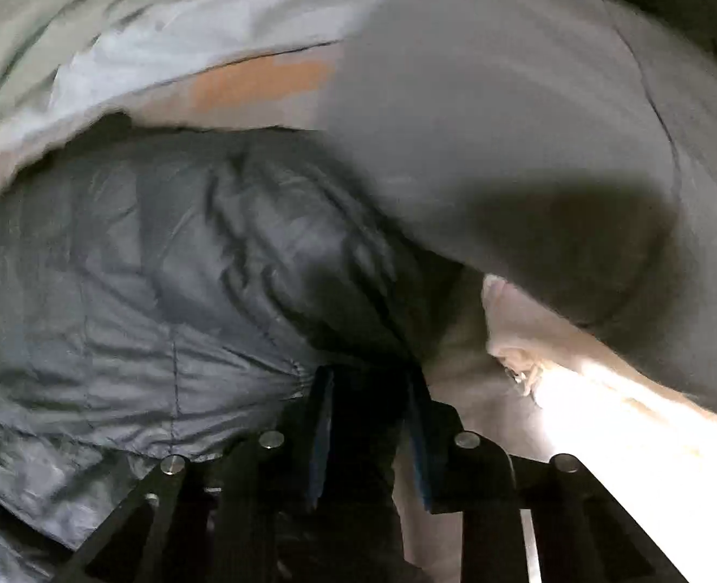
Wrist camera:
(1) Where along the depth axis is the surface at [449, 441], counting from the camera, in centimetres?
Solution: The depth is 7.9 centimetres.
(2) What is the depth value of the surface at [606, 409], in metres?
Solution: Approximately 0.121 metres.
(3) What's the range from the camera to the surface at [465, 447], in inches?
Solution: About 3.0 inches from the camera.
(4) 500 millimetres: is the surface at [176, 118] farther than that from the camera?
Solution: no
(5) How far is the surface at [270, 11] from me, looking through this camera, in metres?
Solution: That's 0.220 metres.
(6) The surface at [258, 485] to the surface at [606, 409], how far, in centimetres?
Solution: About 15.3 centimetres, straight-line.
